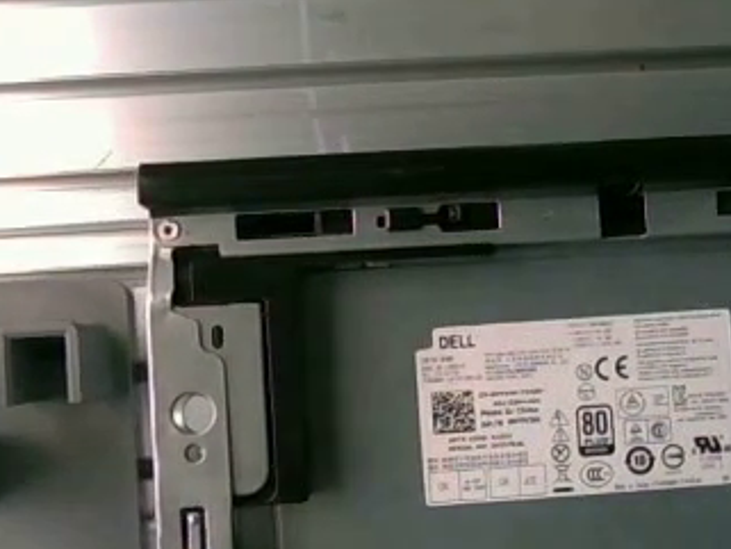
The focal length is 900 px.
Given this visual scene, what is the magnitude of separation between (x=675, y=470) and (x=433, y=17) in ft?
0.756

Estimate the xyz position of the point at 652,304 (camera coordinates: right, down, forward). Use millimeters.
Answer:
(69, 7, 218)

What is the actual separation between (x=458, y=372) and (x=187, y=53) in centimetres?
22.0

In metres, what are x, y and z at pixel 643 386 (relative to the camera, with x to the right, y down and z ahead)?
(0.067, 0.027, 0.216)

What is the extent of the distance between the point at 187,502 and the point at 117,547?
0.181 metres

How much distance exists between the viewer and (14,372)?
326 mm

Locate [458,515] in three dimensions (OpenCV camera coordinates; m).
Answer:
(0.022, 0.058, 0.213)

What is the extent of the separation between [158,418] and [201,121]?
20.1cm

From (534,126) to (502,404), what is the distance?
0.192 metres

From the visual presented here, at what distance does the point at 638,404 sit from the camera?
21.6 centimetres

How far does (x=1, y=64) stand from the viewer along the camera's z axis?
1.224 ft

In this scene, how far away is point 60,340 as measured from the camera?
1.103 ft

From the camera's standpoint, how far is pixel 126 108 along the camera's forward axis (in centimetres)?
37.4

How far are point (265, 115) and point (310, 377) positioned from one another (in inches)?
7.39

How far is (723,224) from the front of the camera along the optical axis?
211mm

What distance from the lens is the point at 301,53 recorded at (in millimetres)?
378

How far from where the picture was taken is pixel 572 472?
214mm

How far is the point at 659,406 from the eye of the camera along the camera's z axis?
216 mm

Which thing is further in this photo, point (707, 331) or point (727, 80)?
point (727, 80)

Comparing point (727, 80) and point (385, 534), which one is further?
point (727, 80)

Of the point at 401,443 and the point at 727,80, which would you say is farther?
the point at 727,80
